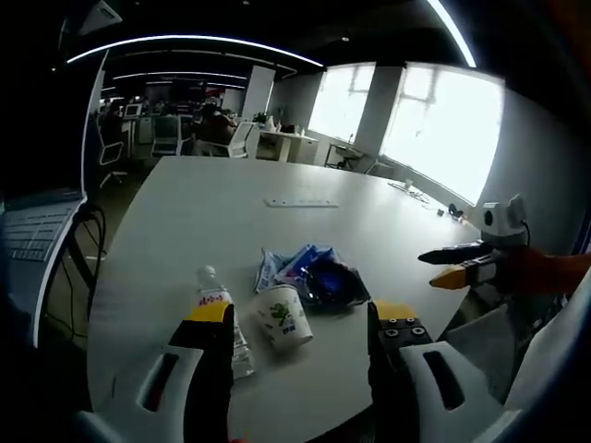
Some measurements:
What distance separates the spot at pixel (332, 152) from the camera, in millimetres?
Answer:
3337 millimetres.
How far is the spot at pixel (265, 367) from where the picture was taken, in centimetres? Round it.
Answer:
20 centimetres.
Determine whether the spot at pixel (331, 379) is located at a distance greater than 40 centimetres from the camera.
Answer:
No.
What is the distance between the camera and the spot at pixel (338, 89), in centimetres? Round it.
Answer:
363 centimetres.
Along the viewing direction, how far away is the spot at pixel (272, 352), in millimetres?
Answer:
222 millimetres.
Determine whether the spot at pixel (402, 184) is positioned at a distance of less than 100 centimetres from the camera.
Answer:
No.
